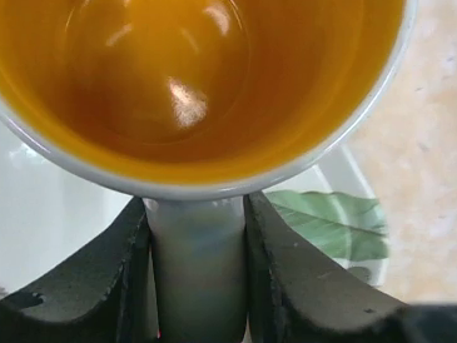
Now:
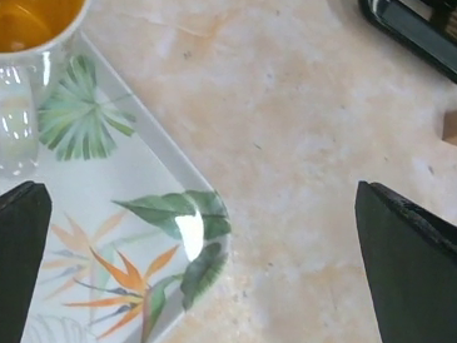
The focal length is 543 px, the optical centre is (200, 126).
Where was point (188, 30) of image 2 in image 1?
out of view
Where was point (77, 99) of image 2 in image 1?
hidden
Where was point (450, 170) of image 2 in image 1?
out of view
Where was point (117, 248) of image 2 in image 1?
hidden
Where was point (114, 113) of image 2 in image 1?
hidden
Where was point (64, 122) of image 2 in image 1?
hidden
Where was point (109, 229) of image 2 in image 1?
hidden
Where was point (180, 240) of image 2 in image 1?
hidden
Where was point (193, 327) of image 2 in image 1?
out of view
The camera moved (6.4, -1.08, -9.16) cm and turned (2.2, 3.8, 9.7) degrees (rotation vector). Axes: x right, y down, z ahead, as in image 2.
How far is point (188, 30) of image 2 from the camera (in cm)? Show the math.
Match in image 1: out of view, so can't triangulate
Depth ≈ 40.2 cm
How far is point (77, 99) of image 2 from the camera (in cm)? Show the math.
Match in image 1: hidden, so can't triangulate
Depth ≈ 35.8 cm
